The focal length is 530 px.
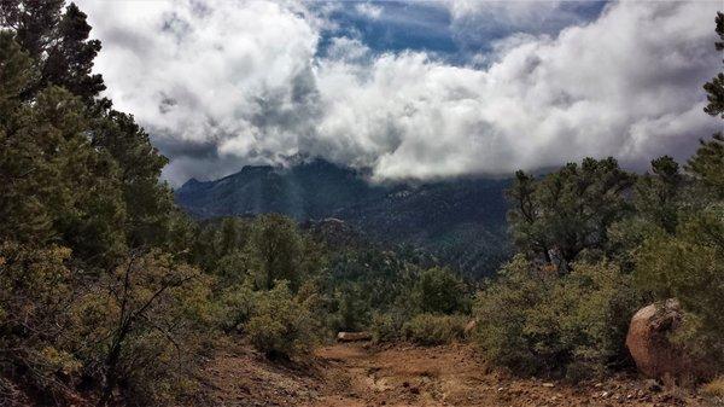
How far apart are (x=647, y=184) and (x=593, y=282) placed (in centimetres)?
2345

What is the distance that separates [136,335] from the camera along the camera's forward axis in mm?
11156

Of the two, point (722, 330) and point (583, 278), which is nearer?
point (722, 330)

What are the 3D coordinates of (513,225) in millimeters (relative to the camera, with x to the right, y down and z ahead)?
(13323, 1911, 46656)

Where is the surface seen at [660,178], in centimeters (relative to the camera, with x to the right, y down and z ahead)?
(2237, -190, 3972)

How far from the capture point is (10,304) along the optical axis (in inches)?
352

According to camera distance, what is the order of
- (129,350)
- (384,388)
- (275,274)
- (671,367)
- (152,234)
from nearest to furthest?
1. (129,350)
2. (671,367)
3. (384,388)
4. (152,234)
5. (275,274)

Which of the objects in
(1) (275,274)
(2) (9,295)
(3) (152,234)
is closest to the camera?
(2) (9,295)

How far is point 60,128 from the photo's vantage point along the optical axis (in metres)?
17.8

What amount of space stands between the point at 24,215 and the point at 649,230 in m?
26.8

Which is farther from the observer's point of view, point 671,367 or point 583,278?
point 583,278

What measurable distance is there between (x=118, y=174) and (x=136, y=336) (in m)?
18.8

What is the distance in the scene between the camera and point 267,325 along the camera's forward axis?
2145 cm

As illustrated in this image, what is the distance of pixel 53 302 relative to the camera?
9.79 metres

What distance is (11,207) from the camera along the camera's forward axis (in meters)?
12.4

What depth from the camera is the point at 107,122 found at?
29.9 metres

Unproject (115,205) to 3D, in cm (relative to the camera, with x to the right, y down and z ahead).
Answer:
(-1125, 11, 2417)

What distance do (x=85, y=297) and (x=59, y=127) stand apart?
9.86 meters

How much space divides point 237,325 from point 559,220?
27.7 meters

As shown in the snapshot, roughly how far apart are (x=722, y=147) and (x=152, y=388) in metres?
19.2

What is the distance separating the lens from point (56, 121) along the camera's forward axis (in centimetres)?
1755

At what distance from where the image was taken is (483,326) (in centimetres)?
2397

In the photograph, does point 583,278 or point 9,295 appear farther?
point 583,278
